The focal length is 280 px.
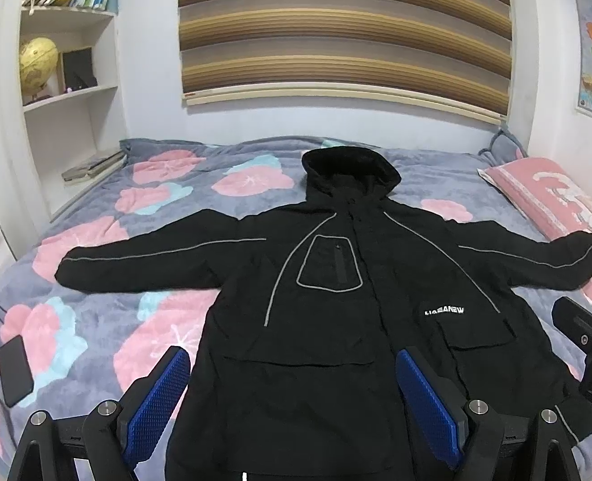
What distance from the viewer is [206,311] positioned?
0.40 meters

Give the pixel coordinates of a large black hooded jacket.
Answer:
(328, 315)

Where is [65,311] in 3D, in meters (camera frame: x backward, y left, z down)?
(-0.377, 0.436, 0.119)

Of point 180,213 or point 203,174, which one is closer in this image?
point 180,213

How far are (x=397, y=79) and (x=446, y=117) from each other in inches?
11.05

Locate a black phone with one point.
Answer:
[15,369]

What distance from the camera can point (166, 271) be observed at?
17.70 inches

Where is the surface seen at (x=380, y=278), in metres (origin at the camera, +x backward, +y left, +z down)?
(-0.448, -0.142, 0.062)

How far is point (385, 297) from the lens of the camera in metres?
0.41

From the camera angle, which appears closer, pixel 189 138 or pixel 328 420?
pixel 328 420

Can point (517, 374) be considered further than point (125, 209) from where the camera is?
No

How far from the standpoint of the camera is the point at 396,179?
0.74 metres

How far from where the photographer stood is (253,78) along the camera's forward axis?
927 mm

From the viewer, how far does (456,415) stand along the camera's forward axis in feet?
0.19

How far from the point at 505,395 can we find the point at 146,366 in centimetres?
48.1

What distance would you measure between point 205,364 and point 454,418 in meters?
0.29

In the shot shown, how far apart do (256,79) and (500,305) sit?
3.391 feet

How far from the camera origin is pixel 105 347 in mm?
326

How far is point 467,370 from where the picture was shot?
28.2cm
